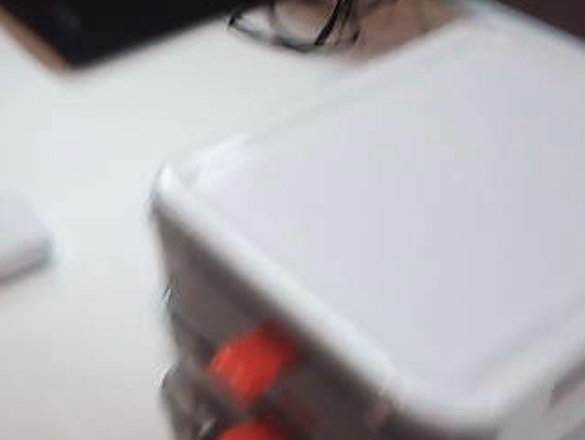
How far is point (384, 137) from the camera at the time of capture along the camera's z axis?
27.6cm

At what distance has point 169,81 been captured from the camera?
589 millimetres

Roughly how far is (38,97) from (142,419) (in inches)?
11.43

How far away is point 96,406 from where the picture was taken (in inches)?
14.79

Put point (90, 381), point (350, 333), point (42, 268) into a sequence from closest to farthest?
point (350, 333) < point (90, 381) < point (42, 268)

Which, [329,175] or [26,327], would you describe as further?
[26,327]

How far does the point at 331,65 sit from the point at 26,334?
1.021 feet

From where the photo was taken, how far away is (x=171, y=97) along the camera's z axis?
1.885 ft

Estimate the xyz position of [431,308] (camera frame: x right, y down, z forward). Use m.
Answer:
(0.036, 0.023, 0.217)

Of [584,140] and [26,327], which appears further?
[26,327]

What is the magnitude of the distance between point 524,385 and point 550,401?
1.9 centimetres

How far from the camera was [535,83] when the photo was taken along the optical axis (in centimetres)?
30.1

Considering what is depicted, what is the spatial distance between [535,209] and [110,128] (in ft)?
1.179

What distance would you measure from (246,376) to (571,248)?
97mm

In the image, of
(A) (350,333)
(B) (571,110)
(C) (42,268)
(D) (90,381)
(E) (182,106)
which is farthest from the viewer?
(E) (182,106)

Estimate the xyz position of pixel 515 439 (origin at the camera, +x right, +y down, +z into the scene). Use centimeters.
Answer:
(5.6, 5.5, 21.1)

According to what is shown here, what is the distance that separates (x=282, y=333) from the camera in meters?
0.222

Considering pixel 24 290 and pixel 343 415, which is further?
pixel 24 290

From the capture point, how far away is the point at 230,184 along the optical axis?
25.6 cm

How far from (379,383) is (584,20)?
448mm

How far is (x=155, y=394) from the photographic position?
0.383 m

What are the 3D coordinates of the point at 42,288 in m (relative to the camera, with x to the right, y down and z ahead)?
(-0.136, 0.037, 0.432)

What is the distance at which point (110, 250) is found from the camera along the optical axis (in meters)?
0.456
